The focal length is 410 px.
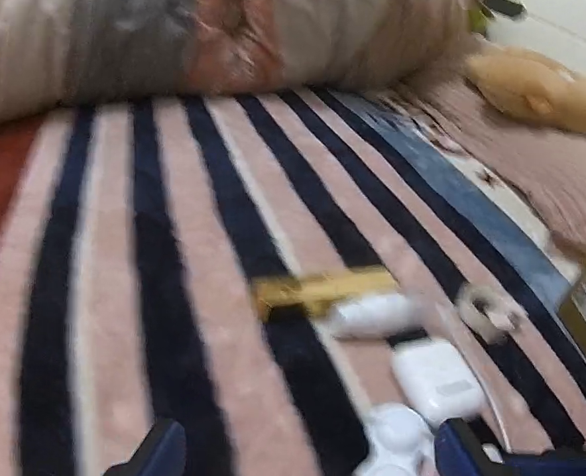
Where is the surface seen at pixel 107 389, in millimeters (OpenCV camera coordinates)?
(-91, 69, 172)

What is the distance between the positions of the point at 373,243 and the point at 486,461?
0.761 ft

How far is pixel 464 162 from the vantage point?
0.49 metres

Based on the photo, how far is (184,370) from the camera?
0.19 metres

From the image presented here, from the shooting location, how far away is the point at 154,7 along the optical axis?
0.40m

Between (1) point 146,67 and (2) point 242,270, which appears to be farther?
(1) point 146,67

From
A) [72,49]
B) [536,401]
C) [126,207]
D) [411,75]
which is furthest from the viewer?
[411,75]

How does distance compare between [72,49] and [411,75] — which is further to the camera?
[411,75]

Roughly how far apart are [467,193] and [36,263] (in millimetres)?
411

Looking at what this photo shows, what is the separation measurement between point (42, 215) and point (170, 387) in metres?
0.19

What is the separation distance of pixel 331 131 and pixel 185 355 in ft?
1.18

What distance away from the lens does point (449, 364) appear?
203 millimetres

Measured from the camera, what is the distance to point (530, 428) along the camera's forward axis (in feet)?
0.62

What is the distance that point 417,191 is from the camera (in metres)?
0.40

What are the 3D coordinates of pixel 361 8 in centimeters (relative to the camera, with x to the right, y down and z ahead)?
(8.4, -30.8, 47.1)

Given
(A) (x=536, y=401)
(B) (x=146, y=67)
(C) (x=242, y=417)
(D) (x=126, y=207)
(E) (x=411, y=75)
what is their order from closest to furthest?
(C) (x=242, y=417)
(A) (x=536, y=401)
(D) (x=126, y=207)
(B) (x=146, y=67)
(E) (x=411, y=75)

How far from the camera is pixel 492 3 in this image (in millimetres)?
898

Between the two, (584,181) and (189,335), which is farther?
(584,181)

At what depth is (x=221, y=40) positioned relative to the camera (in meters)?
0.47

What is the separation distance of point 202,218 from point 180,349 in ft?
0.40

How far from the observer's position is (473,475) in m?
0.08

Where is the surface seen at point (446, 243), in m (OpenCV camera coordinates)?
(0.130, 0.002, 0.330)
